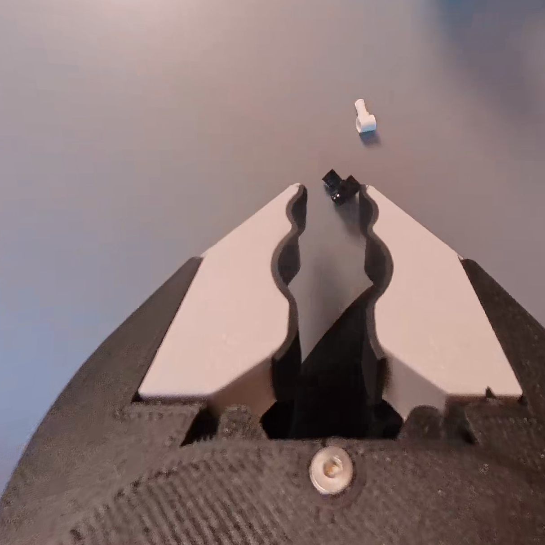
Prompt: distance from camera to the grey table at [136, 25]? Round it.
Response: about 6 in

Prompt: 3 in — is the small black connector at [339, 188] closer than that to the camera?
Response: no

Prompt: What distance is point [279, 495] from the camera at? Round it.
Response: about 2 in

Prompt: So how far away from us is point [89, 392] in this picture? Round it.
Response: about 3 in

